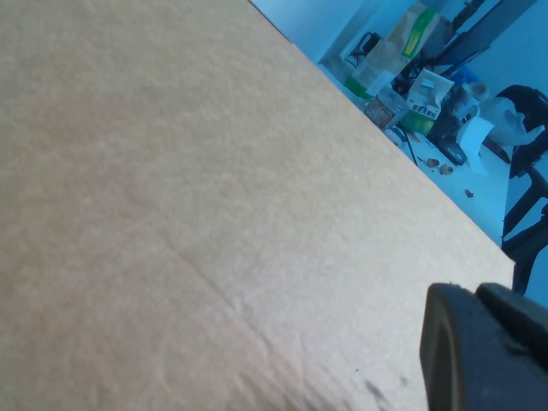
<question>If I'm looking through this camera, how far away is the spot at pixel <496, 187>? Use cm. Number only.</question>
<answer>135.3</answer>
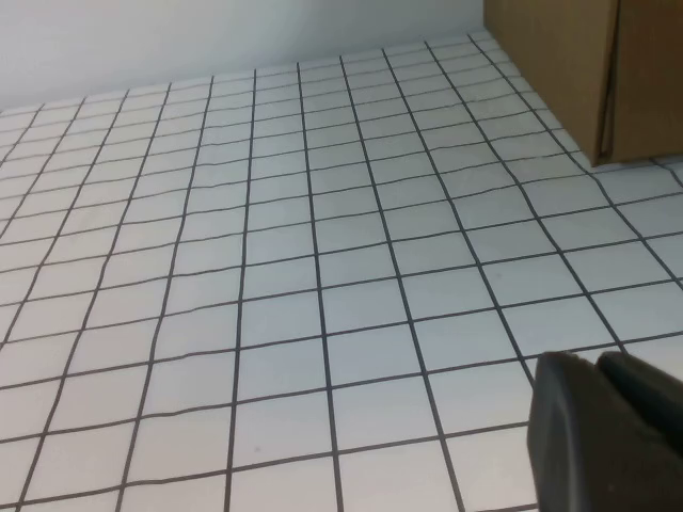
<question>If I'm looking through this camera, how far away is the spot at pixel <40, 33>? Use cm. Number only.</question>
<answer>68.4</answer>
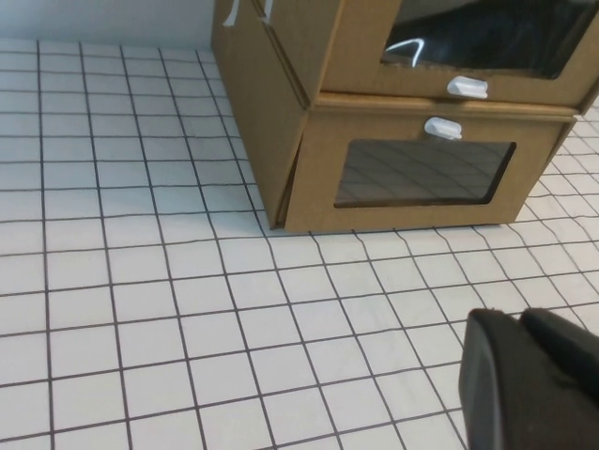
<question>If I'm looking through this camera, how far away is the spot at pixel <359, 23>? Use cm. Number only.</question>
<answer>41.7</answer>
